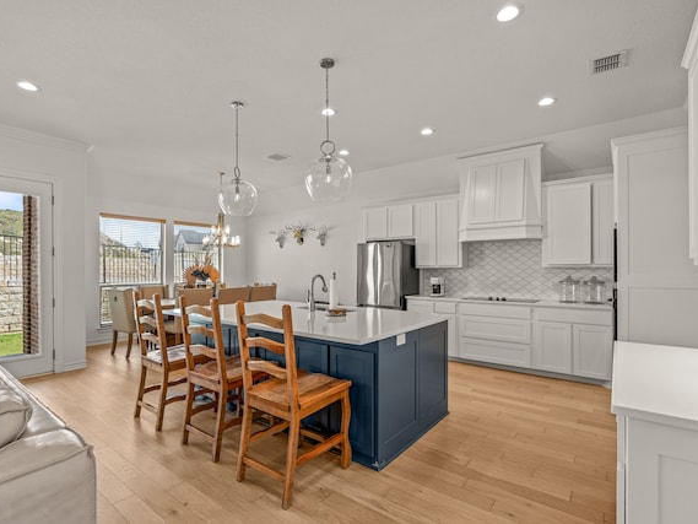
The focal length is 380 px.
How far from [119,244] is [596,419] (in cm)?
691

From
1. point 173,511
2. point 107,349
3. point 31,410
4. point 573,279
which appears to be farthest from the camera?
point 107,349

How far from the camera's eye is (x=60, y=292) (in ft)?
14.6

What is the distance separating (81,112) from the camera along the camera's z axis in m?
3.62

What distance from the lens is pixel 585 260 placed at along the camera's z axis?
4331mm

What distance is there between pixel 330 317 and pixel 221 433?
114 centimetres

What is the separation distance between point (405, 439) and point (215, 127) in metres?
3.57

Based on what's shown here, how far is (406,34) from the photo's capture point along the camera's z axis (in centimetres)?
248

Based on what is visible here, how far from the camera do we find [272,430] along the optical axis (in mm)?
2358

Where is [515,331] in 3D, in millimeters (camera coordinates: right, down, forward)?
(1987, 833, 4528)

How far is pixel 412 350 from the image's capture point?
272 cm

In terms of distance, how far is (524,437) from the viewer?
112 inches

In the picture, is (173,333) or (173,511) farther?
(173,333)

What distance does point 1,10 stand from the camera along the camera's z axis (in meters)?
2.16

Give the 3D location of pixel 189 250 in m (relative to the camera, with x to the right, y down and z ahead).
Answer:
(-3.13, -0.22, 7.27)

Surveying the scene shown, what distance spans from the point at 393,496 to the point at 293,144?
3882mm

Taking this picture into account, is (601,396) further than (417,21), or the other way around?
(601,396)

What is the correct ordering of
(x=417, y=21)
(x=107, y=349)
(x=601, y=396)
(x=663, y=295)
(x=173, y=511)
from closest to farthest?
(x=173, y=511)
(x=417, y=21)
(x=663, y=295)
(x=601, y=396)
(x=107, y=349)

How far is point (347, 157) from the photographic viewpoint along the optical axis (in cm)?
523

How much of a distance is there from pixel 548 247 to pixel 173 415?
440 centimetres

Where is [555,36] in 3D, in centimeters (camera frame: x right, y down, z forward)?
(136, -149, 251)

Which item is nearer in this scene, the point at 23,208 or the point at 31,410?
the point at 31,410

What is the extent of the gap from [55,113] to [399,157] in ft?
13.0
